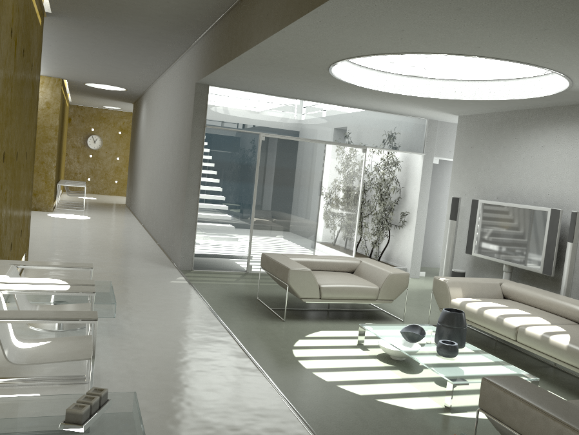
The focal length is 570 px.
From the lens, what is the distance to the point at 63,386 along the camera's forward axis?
3.83 m

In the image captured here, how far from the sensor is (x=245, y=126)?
849cm

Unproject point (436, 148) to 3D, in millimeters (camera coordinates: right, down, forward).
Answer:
(2498, -1164, 9653)

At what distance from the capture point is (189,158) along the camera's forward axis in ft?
27.1

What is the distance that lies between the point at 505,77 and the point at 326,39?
3.02 metres

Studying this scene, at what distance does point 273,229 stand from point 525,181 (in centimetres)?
364

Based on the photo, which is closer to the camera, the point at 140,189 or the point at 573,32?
the point at 573,32

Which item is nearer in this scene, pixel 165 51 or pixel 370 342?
pixel 370 342

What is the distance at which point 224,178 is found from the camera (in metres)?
8.47

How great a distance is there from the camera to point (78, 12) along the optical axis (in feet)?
23.9

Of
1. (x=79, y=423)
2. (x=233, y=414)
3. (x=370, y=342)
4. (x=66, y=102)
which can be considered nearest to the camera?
(x=79, y=423)

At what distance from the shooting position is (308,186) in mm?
8880

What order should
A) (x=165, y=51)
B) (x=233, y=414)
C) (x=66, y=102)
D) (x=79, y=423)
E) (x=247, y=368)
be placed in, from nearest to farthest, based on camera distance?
(x=79, y=423) < (x=233, y=414) < (x=247, y=368) < (x=165, y=51) < (x=66, y=102)

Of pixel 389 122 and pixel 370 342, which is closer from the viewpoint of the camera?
pixel 370 342

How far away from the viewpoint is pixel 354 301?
6.29m

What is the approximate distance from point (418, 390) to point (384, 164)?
6.24m

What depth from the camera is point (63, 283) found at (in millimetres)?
3877

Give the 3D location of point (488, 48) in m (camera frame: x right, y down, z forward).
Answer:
(1.58, -1.34, 4.52)

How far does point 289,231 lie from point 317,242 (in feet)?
1.70

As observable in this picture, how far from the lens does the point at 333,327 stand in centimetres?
600

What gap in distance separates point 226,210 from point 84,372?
461 centimetres

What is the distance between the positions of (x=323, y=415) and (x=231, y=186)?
5176 millimetres

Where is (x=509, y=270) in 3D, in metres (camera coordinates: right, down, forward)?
(2.80, 0.67, 7.22)
